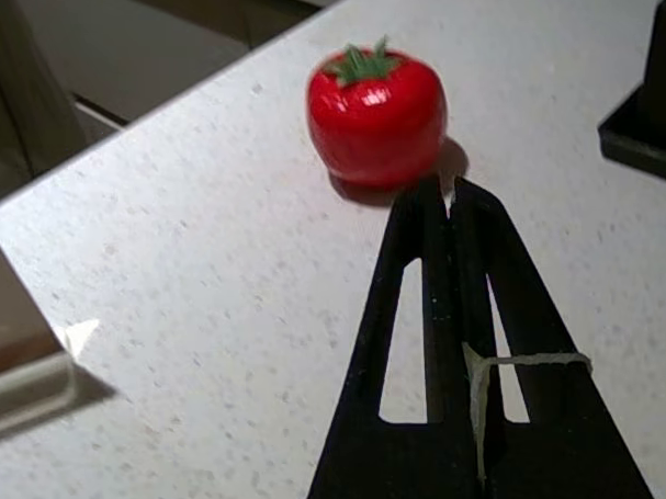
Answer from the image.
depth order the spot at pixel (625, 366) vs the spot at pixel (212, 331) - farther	spot at pixel (212, 331)
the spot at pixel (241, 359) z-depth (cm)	32.6
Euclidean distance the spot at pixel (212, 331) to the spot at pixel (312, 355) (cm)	5.1
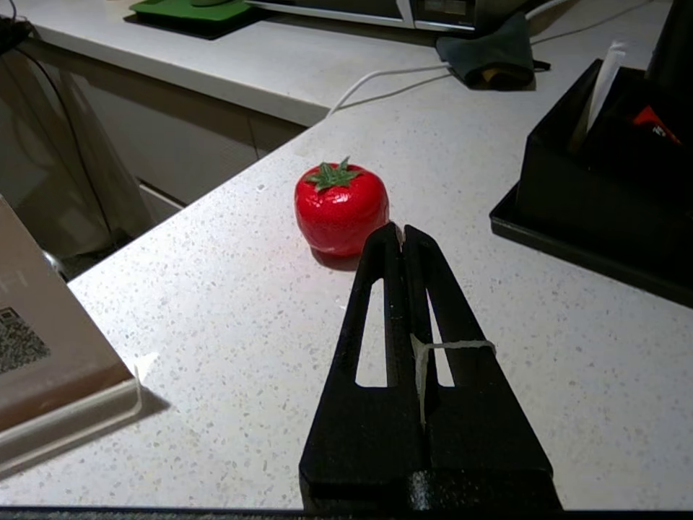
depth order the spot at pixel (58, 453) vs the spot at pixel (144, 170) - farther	spot at pixel (144, 170)
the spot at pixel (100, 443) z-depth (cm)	29.1
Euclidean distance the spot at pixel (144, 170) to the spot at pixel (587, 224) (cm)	110.6
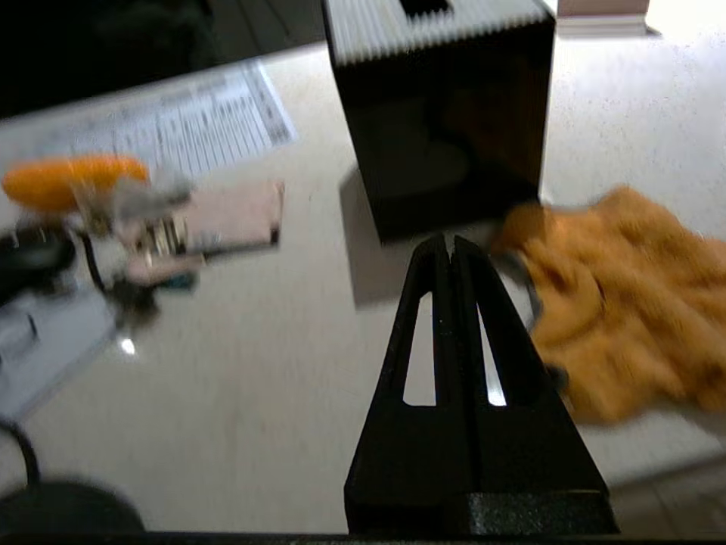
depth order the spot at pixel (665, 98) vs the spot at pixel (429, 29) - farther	spot at pixel (665, 98)
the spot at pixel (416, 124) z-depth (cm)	29.3
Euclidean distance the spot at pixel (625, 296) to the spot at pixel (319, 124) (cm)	36.1
